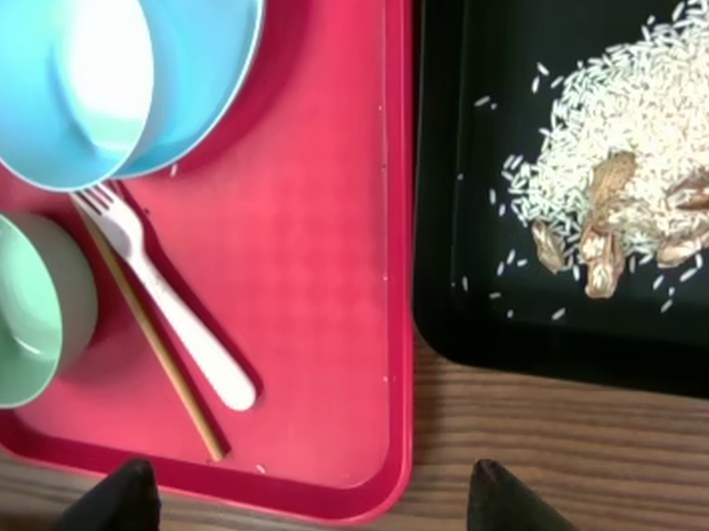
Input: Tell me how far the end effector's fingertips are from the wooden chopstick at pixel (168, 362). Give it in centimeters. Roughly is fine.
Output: roughly 29 cm
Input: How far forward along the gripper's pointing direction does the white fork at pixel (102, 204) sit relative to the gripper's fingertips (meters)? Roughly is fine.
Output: roughly 0.27 m
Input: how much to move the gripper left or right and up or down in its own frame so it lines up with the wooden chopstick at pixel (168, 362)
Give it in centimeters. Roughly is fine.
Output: left 8 cm, down 14 cm
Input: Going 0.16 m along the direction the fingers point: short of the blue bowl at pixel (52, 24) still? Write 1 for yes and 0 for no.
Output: 1
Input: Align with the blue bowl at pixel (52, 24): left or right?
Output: left
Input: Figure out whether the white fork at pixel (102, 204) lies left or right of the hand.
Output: left
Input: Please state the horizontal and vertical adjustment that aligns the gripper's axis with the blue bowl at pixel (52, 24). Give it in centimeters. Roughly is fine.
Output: left 14 cm, up 4 cm
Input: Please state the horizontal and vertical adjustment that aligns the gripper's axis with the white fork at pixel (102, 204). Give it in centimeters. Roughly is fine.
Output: left 12 cm, down 6 cm
